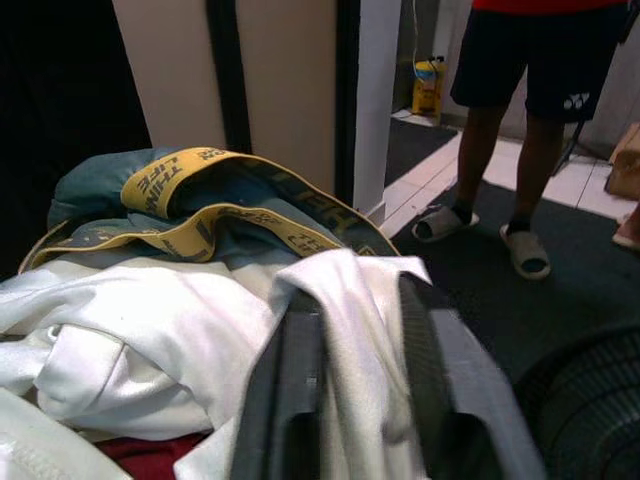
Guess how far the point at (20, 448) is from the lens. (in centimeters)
12.2 centimeters or so.
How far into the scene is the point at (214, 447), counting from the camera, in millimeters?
The depth is 97 millimeters.
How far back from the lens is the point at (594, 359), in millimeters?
Estimated at 371 millimeters.
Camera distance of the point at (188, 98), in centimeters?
Around 76.8 centimeters.
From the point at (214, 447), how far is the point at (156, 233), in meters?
Around 0.110 meters, point to point.
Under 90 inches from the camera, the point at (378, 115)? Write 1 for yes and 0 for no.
1
